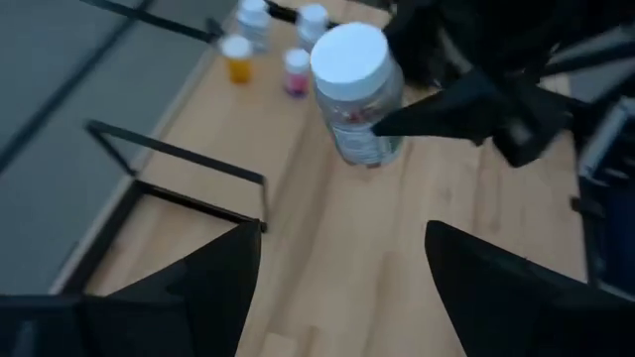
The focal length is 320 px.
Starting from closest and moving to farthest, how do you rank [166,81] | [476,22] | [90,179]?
[476,22]
[90,179]
[166,81]

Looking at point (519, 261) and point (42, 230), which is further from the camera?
point (42, 230)

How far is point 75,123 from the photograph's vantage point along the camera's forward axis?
146.3 centimetres

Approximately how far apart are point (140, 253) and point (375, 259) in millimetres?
345

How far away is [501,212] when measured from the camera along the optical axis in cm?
56.0

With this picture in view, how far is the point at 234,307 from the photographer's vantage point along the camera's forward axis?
0.267 feet

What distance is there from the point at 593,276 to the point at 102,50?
2149 mm

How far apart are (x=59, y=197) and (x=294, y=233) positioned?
1304 millimetres

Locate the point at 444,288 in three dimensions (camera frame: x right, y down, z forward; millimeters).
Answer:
(37, 31, 94)

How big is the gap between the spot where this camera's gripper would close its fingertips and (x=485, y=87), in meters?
0.150

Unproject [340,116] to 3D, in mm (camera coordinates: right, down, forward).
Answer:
(15, -46, 227)

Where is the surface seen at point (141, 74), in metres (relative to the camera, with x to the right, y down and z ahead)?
(-0.917, -0.549, 1.640)

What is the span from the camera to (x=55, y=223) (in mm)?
1252

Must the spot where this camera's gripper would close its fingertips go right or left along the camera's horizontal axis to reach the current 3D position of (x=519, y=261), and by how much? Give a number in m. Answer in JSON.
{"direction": "right", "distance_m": 0.037}

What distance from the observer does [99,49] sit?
1680 mm

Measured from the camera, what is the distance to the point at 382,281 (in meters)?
0.483

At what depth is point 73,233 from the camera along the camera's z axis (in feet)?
4.088

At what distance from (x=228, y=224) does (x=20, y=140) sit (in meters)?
1.498

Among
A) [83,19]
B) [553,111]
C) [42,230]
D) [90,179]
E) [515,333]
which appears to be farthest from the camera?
[83,19]

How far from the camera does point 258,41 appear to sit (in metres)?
0.567

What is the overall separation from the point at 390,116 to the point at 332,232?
30.9 centimetres

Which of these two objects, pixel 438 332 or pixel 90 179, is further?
pixel 90 179

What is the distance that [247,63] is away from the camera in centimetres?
51.8

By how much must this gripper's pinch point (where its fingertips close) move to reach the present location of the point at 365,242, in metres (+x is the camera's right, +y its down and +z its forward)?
(0.062, 0.077, 0.396)

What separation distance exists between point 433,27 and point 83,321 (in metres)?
0.284

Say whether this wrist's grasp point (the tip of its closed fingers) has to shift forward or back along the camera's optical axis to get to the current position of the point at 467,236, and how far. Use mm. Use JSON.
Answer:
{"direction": "back", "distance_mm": 19}

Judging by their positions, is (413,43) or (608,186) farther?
(608,186)
